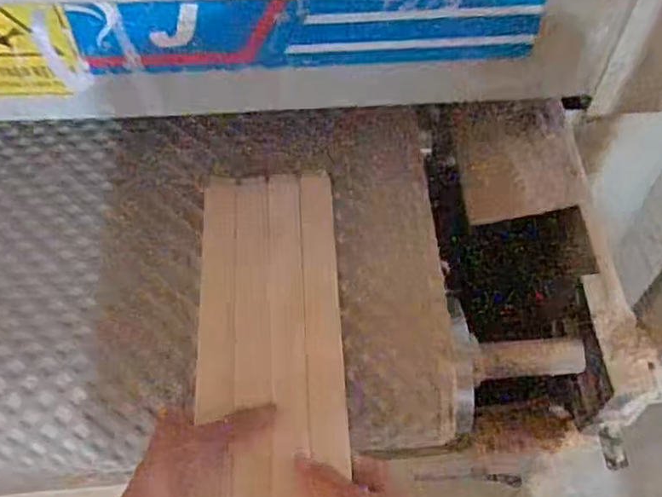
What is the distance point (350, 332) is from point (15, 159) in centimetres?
40.7

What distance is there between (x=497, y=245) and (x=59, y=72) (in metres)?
0.456

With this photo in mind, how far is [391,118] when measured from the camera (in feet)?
2.471

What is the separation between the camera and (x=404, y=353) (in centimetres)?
60.3

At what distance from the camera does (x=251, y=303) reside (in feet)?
1.980

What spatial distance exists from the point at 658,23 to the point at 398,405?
406 millimetres

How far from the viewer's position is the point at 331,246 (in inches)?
25.34

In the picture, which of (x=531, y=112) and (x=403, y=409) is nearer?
(x=403, y=409)

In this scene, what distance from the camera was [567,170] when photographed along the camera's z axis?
71.2cm

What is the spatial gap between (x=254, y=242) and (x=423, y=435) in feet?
0.768

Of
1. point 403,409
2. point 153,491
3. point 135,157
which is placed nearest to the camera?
point 153,491

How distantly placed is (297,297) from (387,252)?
3.93 inches

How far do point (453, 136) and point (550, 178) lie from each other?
11.6 cm

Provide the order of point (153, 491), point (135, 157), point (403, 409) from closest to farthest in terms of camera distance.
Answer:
1. point (153, 491)
2. point (403, 409)
3. point (135, 157)

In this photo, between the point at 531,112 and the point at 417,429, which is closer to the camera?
the point at 417,429

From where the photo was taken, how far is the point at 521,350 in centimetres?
68.5

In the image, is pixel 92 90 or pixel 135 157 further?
pixel 135 157

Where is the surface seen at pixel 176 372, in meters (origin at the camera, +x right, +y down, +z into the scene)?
(-0.131, 0.107, 0.601)

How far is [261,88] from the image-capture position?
64.5 centimetres

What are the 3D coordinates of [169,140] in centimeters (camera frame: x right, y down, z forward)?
(-16.8, -11.4, 73.2)

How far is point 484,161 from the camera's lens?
74.4 centimetres

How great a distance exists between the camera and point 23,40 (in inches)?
22.32

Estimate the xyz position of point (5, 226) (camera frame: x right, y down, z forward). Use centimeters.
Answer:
(-31.0, -2.2, 68.0)
